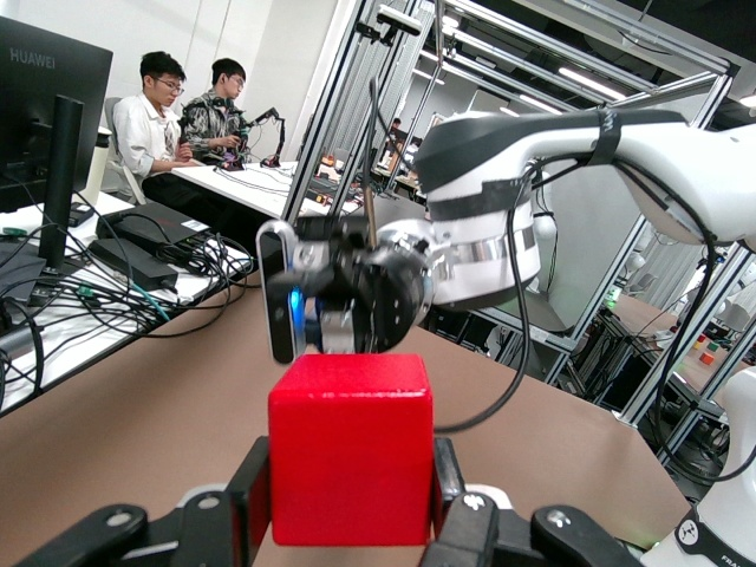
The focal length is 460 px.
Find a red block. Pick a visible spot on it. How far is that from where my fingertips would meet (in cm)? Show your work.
Where the fingertips would meet: pixel (353, 461), depth ≈ 16.4 cm
Red block: pixel (350, 416), depth ≈ 13.7 cm
Ahead = object depth − fingertip depth = 13.7 − 16.4 = -2.7 cm
Right of the fingertips ≈ 0.1 cm
Down from the fingertips ≈ -2.4 cm
Straight-line distance = √(ahead² + right² + down²) = √((-2.7)² + 0.1² + (-2.4)²) = 3.6 cm
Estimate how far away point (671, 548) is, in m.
0.770
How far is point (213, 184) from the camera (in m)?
2.072
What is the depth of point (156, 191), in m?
2.221
